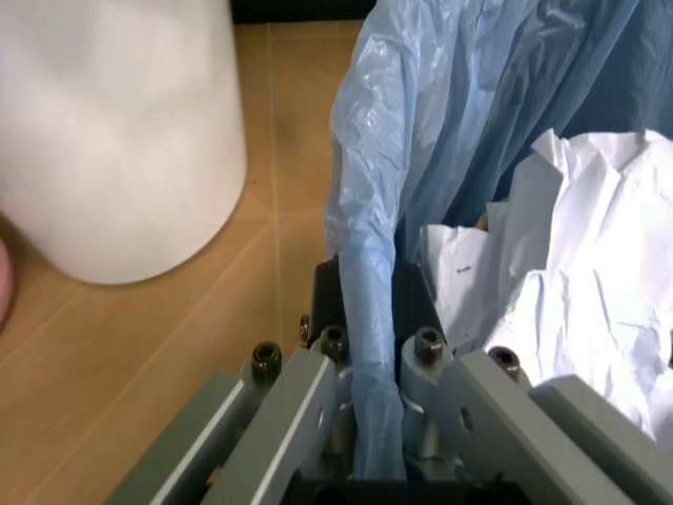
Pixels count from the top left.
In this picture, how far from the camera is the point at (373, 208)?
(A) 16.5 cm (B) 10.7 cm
B
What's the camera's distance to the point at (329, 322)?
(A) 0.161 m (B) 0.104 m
B
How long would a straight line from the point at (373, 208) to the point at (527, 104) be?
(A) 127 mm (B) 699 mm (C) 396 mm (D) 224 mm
A
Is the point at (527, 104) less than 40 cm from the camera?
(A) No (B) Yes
B
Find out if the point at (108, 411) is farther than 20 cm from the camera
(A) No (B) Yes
B
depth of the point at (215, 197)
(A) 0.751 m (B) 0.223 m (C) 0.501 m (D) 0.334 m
C
